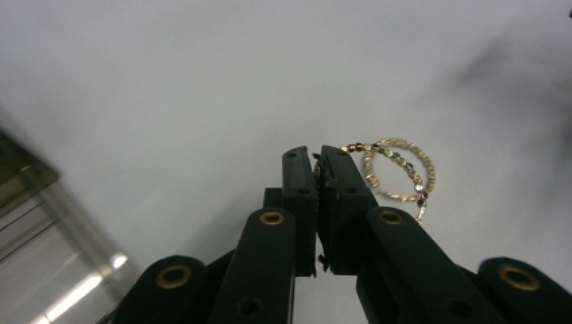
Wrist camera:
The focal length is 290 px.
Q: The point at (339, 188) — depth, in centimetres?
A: 8.1 centimetres
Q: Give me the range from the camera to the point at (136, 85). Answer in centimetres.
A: 20.0 centimetres
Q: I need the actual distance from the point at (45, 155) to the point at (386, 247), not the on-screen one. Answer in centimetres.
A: 19.5 centimetres
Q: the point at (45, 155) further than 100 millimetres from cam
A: Yes
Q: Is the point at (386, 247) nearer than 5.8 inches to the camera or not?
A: Yes
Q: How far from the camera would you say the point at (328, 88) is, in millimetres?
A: 210 millimetres
